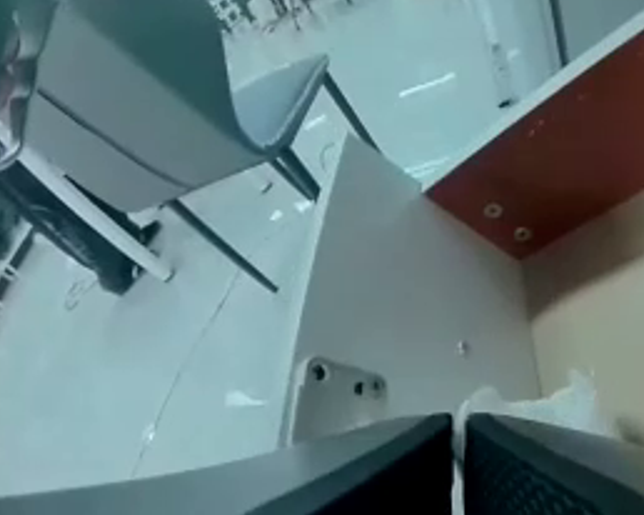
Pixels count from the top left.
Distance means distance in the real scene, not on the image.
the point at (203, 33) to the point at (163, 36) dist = 5 cm
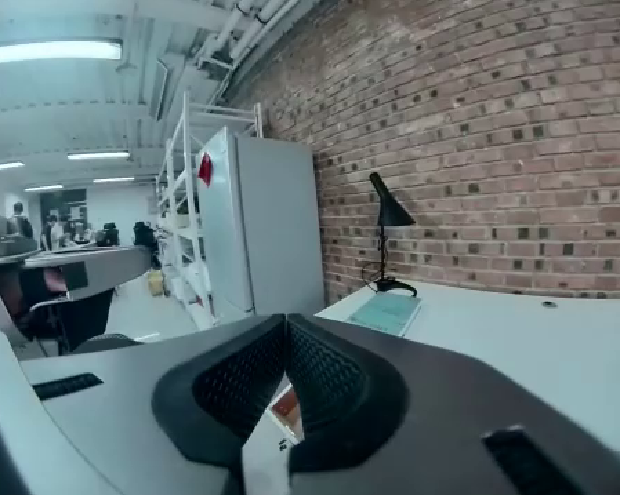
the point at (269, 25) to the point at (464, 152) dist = 148 cm
